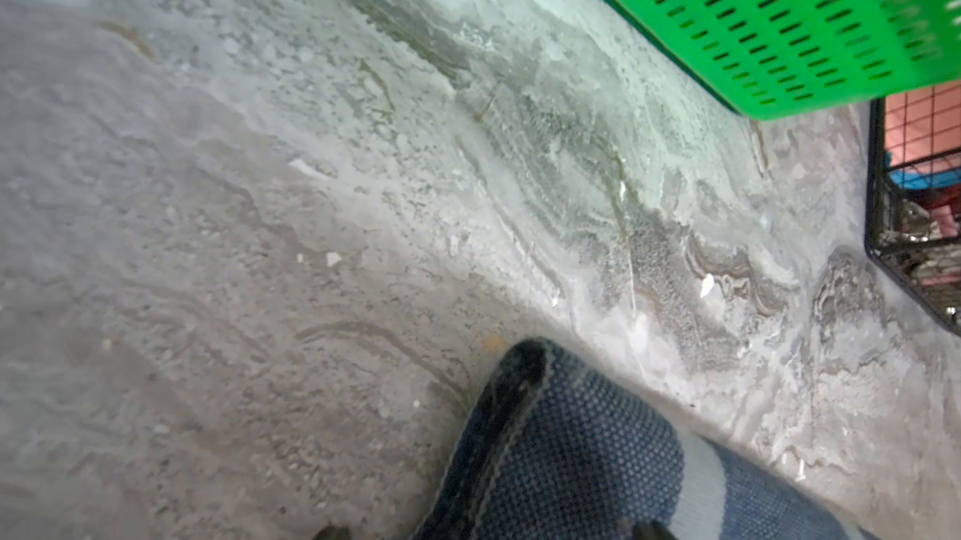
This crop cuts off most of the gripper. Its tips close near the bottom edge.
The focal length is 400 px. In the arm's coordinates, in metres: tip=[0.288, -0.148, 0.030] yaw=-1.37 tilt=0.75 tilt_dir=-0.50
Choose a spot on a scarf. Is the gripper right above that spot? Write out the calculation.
Scarf: pixel (579, 502)
Spot straight below the gripper: (492, 536)
Error right in the image: about 0.022 m
Error up in the image: about 0.005 m
Image right, in the arm's axes = (cos(yaw), sin(yaw)) = (cos(-1.37), sin(-1.37)) = (0.199, -0.980)
Image up, in the arm's axes = (-sin(yaw), cos(yaw)) = (0.980, 0.199)
Move = error right * image right + error up * image up = 0.022 * (0.199, -0.980) + 0.005 * (0.980, 0.199) = (0.009, -0.021) m
Target = tip + move = (0.288, -0.148) + (0.009, -0.021) = (0.297, -0.169) m
Distance to move = sqrt(0.009^2 + (-0.021)^2) = 0.023 m
Lined up (within 0.02 m)? 0.023 >= 0.02, so no
